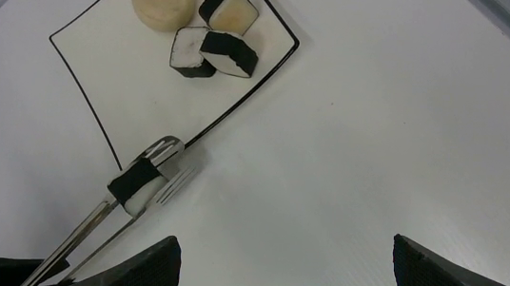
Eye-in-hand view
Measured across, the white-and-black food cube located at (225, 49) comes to 4.8 cm.
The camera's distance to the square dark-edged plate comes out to 39.1 cm.
